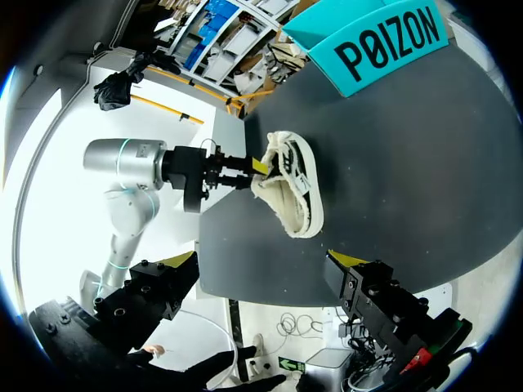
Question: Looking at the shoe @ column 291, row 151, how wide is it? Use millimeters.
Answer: 131 millimeters

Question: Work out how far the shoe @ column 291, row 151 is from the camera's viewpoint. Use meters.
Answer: 0.349 meters

